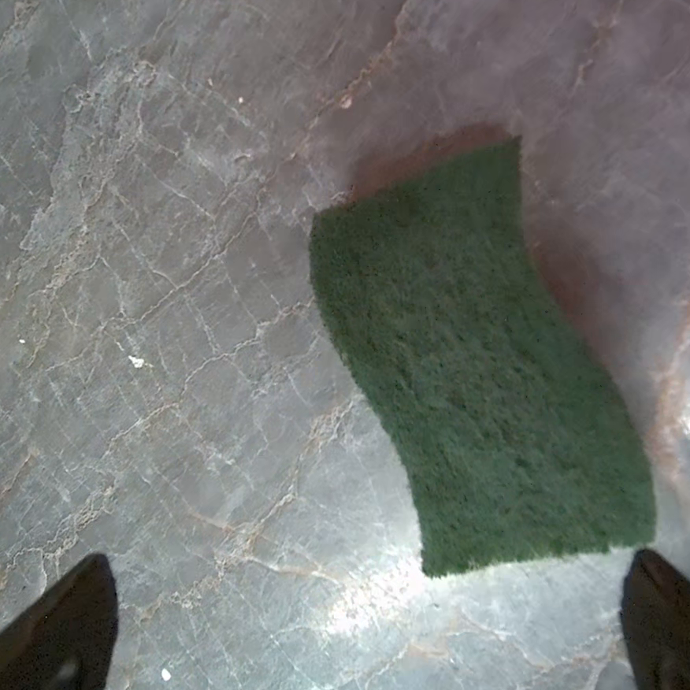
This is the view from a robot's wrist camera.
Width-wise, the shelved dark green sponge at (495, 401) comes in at 6 cm.
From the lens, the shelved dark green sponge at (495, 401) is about 15 cm away.
